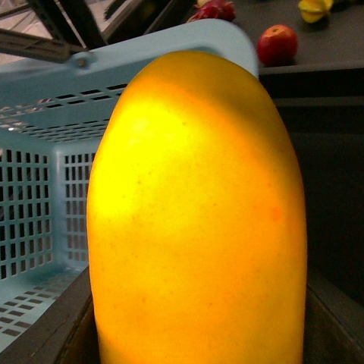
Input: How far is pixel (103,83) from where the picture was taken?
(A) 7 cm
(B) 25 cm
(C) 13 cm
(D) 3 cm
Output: B
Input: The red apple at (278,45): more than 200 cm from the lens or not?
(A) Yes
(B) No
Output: B
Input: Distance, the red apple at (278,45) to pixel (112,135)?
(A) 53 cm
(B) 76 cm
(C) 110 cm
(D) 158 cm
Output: B
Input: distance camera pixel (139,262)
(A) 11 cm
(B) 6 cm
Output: B
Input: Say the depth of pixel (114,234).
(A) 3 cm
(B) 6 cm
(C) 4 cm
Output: B
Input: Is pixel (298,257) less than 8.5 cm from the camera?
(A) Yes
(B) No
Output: A
